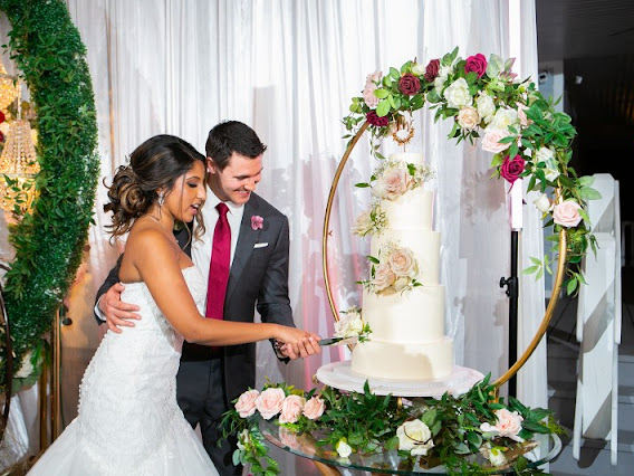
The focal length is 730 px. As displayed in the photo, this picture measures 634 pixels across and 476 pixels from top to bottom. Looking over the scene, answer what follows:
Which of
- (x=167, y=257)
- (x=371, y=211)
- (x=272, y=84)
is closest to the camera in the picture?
(x=167, y=257)

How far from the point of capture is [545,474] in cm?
225

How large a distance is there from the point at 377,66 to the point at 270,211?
1145 mm

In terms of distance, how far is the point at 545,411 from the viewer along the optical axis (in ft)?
8.02

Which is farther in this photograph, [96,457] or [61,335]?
[61,335]

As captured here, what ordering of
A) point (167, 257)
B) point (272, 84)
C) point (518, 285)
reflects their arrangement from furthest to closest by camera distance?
1. point (272, 84)
2. point (518, 285)
3. point (167, 257)

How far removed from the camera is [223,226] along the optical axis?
3146mm

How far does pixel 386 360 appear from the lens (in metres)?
2.65

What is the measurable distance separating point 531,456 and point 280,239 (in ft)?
4.87

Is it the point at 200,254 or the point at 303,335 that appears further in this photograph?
the point at 200,254

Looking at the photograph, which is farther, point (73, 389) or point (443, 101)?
point (73, 389)

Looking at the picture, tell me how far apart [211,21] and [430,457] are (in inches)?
121

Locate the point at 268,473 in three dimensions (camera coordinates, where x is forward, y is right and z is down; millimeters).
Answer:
(2472, -164, 794)

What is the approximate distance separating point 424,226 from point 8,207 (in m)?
2.66

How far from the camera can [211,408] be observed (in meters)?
3.14

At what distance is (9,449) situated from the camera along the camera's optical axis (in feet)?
15.1

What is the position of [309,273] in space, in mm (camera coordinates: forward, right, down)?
(4105, -41, 197)

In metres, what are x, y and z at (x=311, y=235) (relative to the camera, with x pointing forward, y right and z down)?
(4.10, -0.03, -0.02)

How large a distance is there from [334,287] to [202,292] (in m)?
1.46

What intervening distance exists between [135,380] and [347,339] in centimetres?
79

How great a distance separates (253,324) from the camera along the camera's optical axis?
8.55ft

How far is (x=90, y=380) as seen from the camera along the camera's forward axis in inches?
98.7

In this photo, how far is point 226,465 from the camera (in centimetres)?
317
